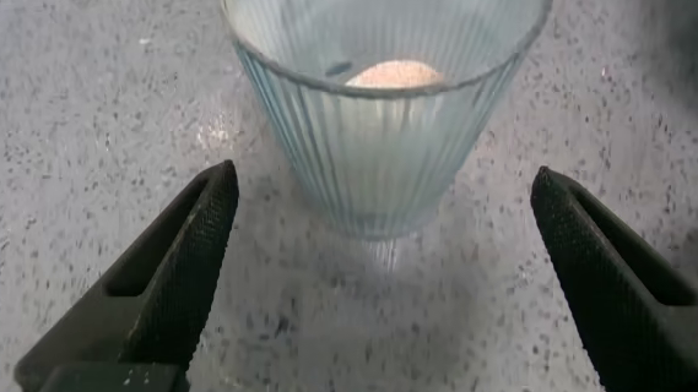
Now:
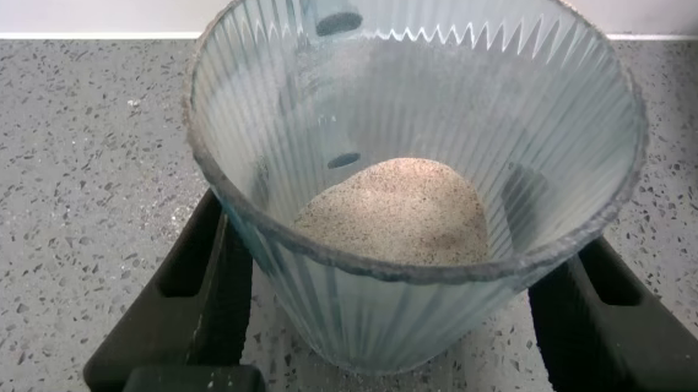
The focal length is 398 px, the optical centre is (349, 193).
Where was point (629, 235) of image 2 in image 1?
[588, 119]
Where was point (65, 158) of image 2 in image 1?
[95, 95]
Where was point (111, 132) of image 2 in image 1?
[130, 69]
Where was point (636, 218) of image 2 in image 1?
[594, 104]
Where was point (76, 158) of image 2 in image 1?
[105, 94]
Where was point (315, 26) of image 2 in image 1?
out of view
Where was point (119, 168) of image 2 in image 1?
[144, 99]
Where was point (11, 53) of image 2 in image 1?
[23, 5]
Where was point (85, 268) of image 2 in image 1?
[133, 182]
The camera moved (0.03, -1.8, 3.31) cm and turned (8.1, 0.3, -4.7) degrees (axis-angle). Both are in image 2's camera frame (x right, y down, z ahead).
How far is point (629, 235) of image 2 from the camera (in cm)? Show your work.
Match in image 1: (588, 119)
Lens distortion: small
With the camera's turn undone = (588, 119) rotated by (-8.1, -0.3, 4.7) degrees = (585, 195)
Shift in x = 585 - 629 = -44 px
Pixels from centre = 585 - 349 = 236 px
Depth = (focal length · move right - pixels from centre · move ahead) / shift = (398 · 0.03 - 236 · 3.31) / (-44) = (11.94 - 781.16) / (-44) = -769.22 / (-44) = 17.5 cm
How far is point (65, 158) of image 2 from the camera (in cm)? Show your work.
Match in image 1: (95, 95)
Lens distortion: small
With the camera's turn undone = (95, 95) rotated by (-8.1, -0.3, 4.7) degrees = (106, 133)
Shift in x = 106 - 65 = 41 px
Pixels from centre = 106 - 349 = -243 px
Depth = (focal length · move right - pixels from centre · move ahead) / shift = (398 · 0.03 - (-243) · 3.31) / 41 = (11.94 - (-804.33)) / 41 = 816.27 / 41 = 19.9 cm
